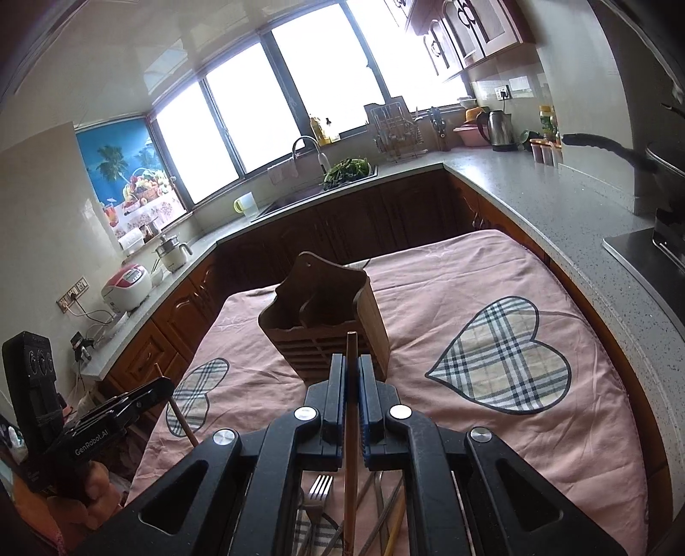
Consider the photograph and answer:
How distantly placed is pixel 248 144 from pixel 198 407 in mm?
2103

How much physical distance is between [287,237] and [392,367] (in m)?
1.25

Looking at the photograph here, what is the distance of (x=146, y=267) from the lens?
57.70 inches

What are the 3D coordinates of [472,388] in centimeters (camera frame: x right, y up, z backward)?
(15.5, -11.9, -29.0)

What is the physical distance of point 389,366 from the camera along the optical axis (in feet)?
1.24

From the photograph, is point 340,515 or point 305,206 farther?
point 305,206

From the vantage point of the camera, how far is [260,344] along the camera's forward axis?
52.8 centimetres

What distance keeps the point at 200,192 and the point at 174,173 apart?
35.2cm

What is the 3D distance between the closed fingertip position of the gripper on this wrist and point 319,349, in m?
0.23

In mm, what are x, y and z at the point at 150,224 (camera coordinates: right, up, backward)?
(-1537, 541, -1581)

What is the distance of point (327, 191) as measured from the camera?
1358 millimetres

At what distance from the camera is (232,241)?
151.3cm

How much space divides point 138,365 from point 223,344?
70.4 centimetres

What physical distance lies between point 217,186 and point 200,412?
2.22 metres

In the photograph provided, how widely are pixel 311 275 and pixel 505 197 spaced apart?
567 millimetres

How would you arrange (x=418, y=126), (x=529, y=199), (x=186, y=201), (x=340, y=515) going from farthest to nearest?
(x=186, y=201) > (x=418, y=126) > (x=529, y=199) > (x=340, y=515)

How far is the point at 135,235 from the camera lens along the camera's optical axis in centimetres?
140.4

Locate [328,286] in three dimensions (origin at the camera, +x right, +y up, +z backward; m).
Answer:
(-0.026, 0.010, -0.350)

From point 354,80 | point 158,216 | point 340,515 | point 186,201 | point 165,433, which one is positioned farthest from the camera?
point 186,201

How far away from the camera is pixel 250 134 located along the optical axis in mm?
1774

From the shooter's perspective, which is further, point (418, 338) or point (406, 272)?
point (406, 272)

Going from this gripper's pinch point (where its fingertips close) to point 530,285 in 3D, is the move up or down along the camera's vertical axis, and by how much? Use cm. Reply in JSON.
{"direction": "up", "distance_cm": 5.0}

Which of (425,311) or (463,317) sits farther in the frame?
(425,311)

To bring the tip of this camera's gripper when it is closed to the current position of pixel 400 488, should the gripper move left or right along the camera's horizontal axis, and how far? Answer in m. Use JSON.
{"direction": "right", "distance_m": 0.055}

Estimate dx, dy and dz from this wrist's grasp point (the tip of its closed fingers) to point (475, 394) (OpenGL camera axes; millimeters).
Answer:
(155, -87, -152)

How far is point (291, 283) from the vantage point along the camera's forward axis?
36.6 centimetres

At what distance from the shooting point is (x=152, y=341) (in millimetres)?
962
